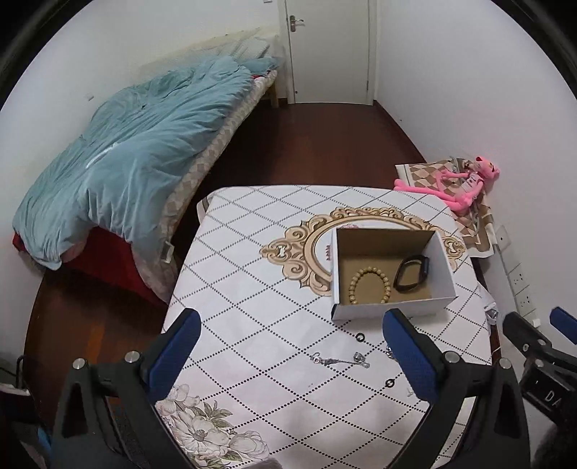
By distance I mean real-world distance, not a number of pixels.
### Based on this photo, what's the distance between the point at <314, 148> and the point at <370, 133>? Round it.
55 cm

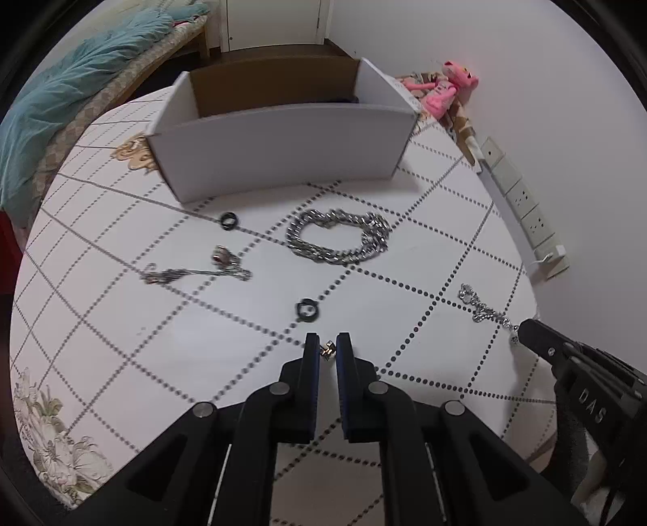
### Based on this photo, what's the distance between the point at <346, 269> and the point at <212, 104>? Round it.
22 cm

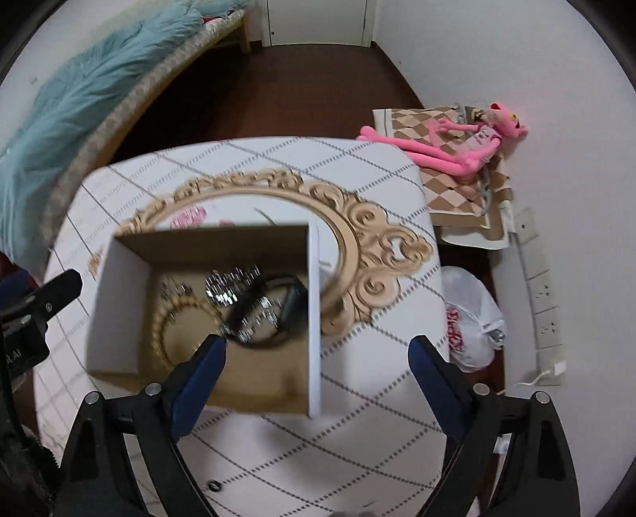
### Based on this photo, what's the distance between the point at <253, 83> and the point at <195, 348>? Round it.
153 cm

